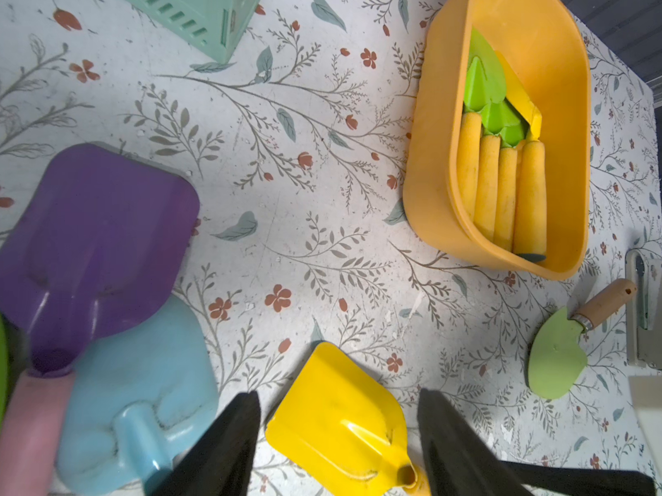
Looking down from my wrist, is the purple shovel at (85, 265) off to my left? Write 1 for yes and 0 for no. 1
Looking down from my wrist, is the green trowel at (557, 358) off to my left? Write 1 for yes and 0 for no. 0
Gripper aimed at the yellow shovel at (336, 426), within 1 in? Write 1 for yes and 0 for no. 0
